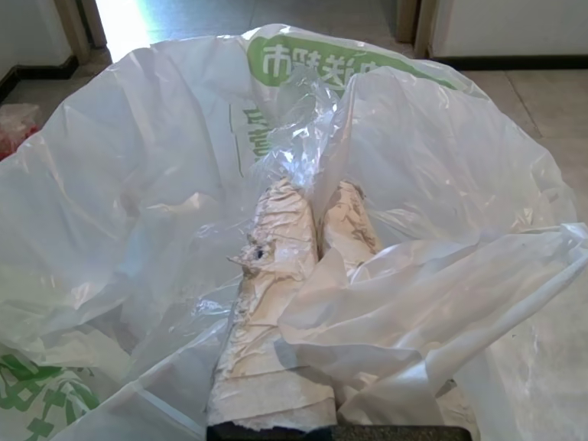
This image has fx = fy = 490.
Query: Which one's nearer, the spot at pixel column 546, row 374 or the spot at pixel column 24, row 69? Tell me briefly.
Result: Looks like the spot at pixel column 546, row 374.
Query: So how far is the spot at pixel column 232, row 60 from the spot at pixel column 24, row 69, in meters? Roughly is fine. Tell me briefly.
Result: Estimated: 1.7 m.
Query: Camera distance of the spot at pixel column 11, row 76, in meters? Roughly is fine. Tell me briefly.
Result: Estimated at 1.6 m.
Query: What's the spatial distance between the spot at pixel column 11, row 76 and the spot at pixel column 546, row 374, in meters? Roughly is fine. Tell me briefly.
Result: Best guess: 1.7 m.
